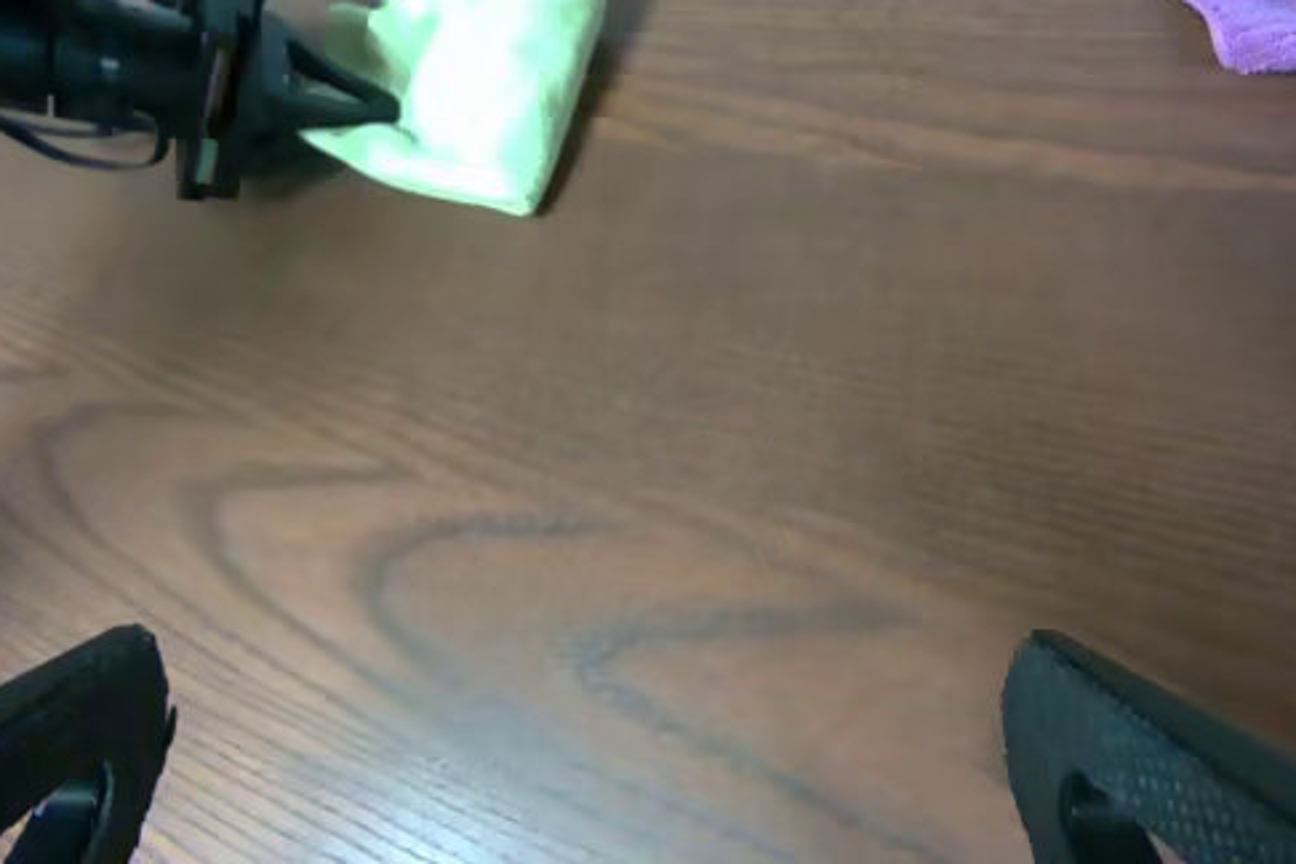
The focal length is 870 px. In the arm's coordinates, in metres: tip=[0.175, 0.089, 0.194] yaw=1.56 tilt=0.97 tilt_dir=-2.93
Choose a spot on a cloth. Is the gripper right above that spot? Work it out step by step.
Cloth: at (470, 41)
Going straight down, the gripper lands at: (773, 800)
Error right in the image ~ -0.103 m
Error up in the image ~ 0.321 m
Image right, in the arm's axes = (cos(yaw), sin(yaw)) = (cos(1.56), sin(1.56)) = (0.011, 1.000)
Image up, in the arm's axes = (-sin(yaw), cos(yaw)) = (-1.000, 0.011)
Move = error right * image right + error up * image up = -0.103 * (0.011, 1.000) + 0.321 * (-1.000, 0.011) = (-0.322, -0.099) m
Goal = tip + move = (0.175, 0.089) + (-0.322, -0.099) = (-0.147, -0.010) m
Length of the move = sqrt((-0.322)**2 + (-0.099)**2) = 0.337 m
Lined up (within 0.02 m)? 0.337 >= 0.02, so no
